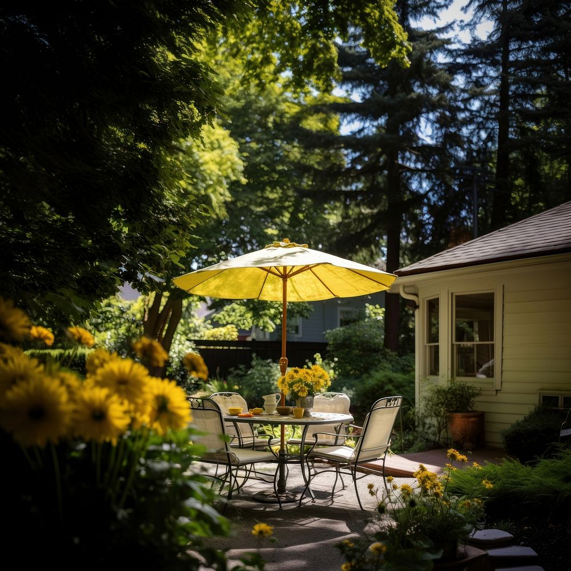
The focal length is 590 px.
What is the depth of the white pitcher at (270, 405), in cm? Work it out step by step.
Opposite edges: (271, 394), (271, 414)
Real size ≈ 22.2 cm
Apparent size = 414 - 394 = 20 px
Depth = focal length * real size / apparent size = 590 * 22.2 / 20 = 654.9 cm
